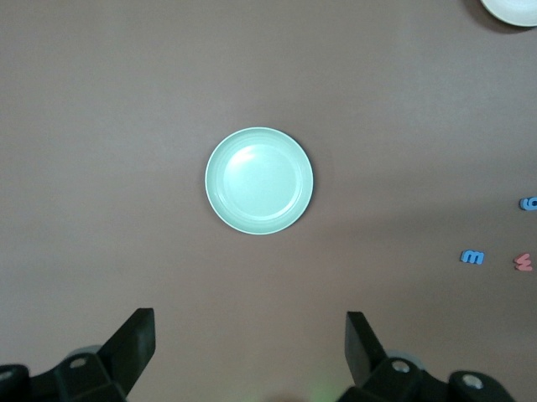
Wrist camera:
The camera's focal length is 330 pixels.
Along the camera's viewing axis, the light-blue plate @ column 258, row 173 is 61.7 centimetres out.
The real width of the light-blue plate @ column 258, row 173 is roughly 19.9 centimetres.
